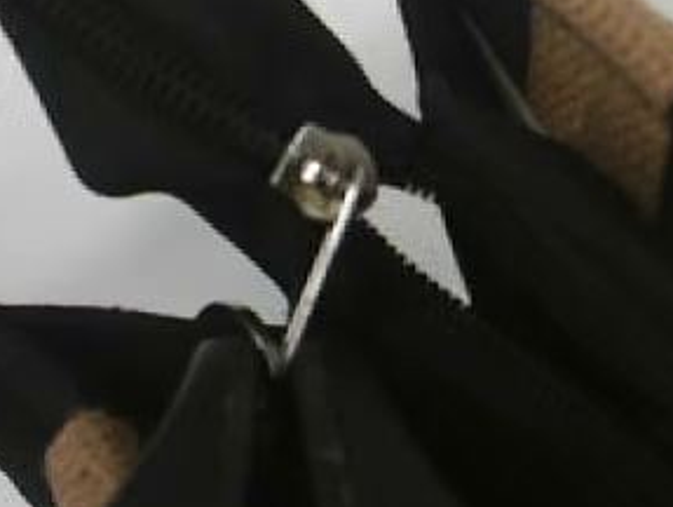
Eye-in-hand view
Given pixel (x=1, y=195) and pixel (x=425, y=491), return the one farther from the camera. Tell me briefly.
The more distant is pixel (x=1, y=195).

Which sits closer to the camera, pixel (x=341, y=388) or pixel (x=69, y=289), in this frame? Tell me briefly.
That's pixel (x=341, y=388).

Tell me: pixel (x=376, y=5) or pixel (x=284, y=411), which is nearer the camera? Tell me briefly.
Pretty sure it's pixel (x=284, y=411).

